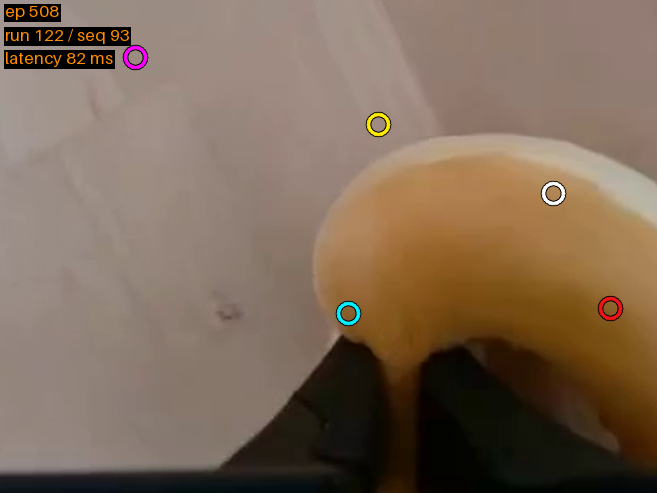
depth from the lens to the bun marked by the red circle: 8.8 cm
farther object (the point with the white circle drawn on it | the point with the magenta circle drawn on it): the point with the magenta circle drawn on it
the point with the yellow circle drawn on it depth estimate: 11.4 cm
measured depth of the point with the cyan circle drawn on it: 9.7 cm
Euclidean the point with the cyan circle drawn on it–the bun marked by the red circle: 4.1 cm
